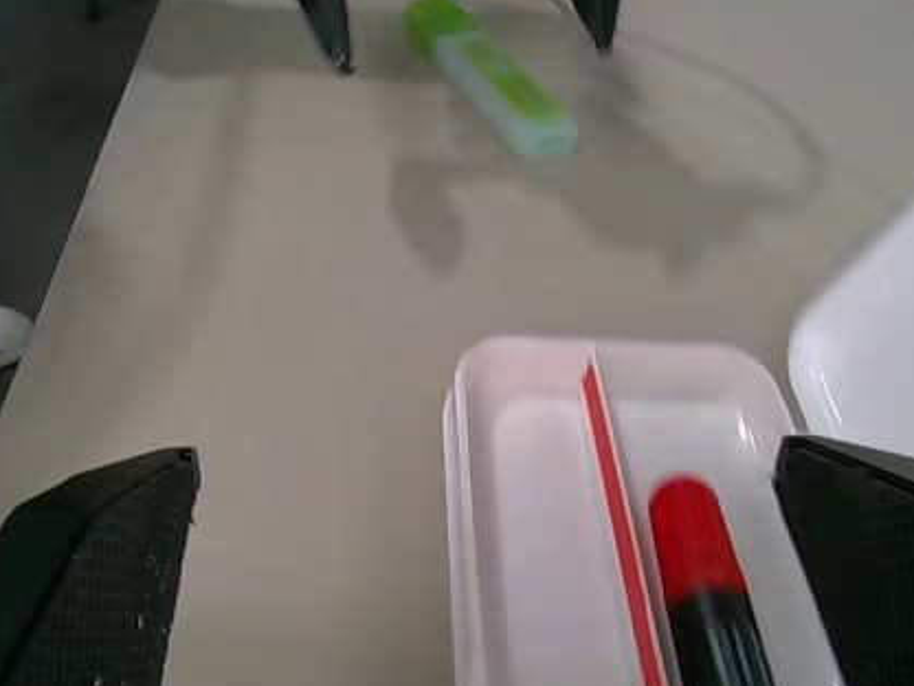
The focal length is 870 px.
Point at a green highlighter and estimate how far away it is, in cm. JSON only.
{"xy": [488, 71], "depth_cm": 34.3}
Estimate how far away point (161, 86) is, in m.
0.348
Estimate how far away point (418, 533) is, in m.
0.222
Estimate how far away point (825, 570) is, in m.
0.092
